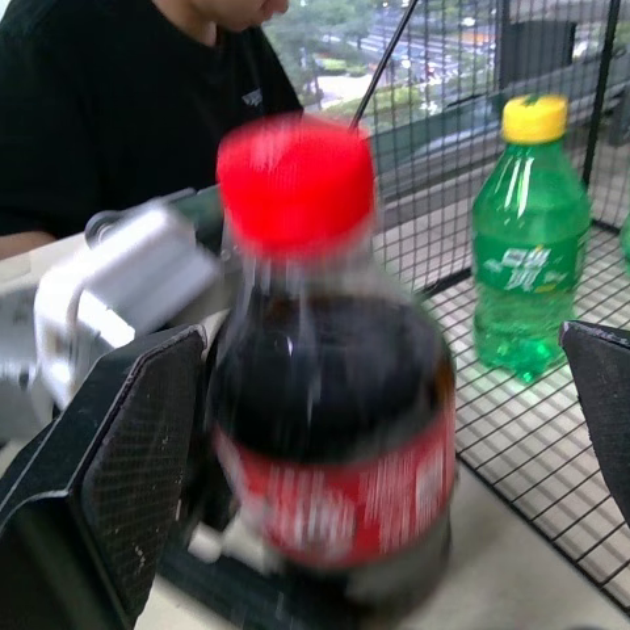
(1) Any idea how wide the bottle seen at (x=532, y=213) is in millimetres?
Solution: I'd put it at 56 mm.
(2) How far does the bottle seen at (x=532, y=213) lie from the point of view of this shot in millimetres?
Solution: Somewhere near 255 mm.
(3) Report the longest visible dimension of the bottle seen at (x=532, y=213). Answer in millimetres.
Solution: 161 mm, roughly.
